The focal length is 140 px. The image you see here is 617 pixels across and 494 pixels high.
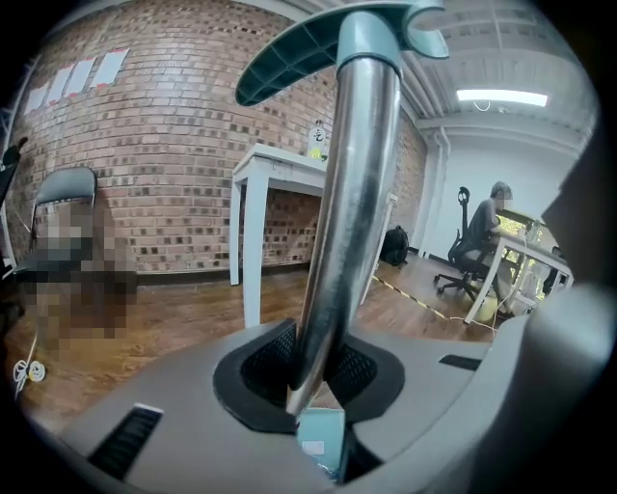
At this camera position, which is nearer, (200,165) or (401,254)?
(200,165)

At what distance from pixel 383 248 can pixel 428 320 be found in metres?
1.303

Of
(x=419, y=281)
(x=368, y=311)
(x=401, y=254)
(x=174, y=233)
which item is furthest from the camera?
(x=401, y=254)

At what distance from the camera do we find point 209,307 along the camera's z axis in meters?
0.709

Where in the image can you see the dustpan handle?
[351,194]

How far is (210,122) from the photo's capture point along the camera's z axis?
2.066 feet

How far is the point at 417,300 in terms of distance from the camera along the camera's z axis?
1.047 m

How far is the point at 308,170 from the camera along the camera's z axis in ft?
1.439

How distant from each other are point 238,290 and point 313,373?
0.983 metres

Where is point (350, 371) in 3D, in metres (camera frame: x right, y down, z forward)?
(0.025, 0.072, 0.063)

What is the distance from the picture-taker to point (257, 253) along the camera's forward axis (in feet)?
1.457

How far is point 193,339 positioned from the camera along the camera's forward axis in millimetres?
496

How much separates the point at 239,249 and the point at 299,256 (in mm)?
515

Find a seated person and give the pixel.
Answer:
(481,232)

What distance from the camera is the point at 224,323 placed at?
633 mm

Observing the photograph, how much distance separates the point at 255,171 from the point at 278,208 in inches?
27.10

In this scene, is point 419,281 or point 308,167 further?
point 419,281

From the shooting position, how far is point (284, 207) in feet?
3.507

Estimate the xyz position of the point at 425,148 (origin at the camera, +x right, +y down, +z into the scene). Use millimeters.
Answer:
(2611, -2040, 2255)
